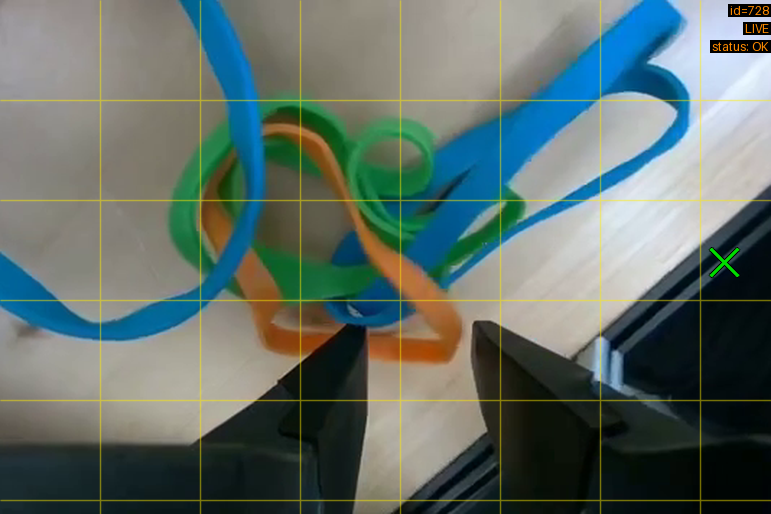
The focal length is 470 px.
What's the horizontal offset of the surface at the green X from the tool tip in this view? right: 9.8 centimeters
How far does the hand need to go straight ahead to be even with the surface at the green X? 3.8 centimeters
